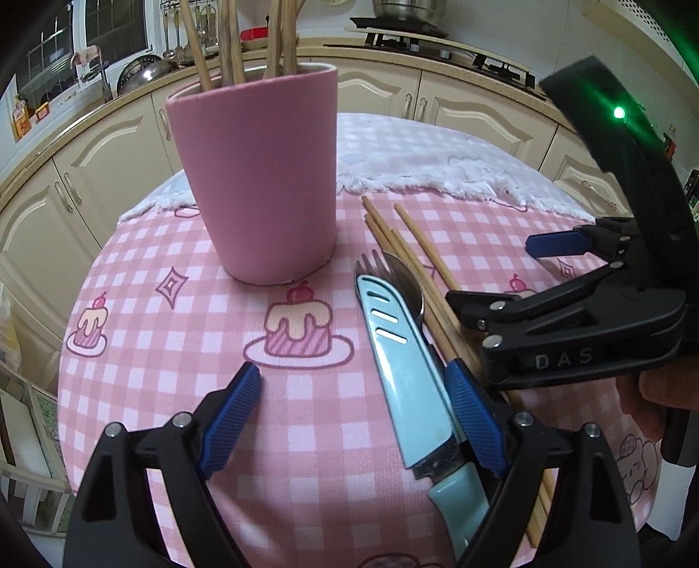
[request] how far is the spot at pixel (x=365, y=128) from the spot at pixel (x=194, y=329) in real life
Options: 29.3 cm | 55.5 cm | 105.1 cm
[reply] 29.3 cm
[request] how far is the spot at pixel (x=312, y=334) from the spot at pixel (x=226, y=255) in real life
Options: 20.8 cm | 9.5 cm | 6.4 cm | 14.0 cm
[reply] 6.4 cm
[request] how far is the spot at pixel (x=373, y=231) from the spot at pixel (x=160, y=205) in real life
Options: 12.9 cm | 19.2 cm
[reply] 19.2 cm
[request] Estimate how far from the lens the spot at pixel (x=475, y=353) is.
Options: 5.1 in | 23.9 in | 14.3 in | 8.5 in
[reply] 5.1 in
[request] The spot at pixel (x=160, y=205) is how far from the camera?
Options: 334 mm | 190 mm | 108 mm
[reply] 190 mm
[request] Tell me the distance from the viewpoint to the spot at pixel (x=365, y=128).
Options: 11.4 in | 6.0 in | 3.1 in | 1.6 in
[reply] 11.4 in
